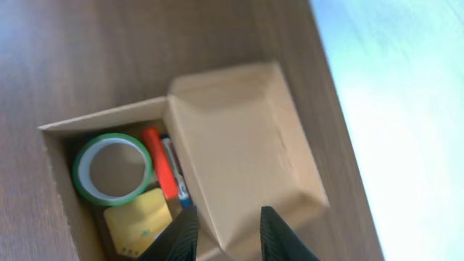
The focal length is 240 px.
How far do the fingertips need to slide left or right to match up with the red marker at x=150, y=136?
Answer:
About 11.3 centimeters to the left.
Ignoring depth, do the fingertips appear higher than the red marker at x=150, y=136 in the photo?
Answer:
No.
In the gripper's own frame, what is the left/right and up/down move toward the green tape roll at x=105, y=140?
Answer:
It's 15.9 centimeters to the left and 6.4 centimeters down in the gripper's frame.
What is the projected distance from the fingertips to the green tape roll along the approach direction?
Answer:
The green tape roll is 19.2 centimeters ahead.
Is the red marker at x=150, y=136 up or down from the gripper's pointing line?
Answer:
In the end effector's frame, pointing straight at the red marker at x=150, y=136 requires the gripper to move down.
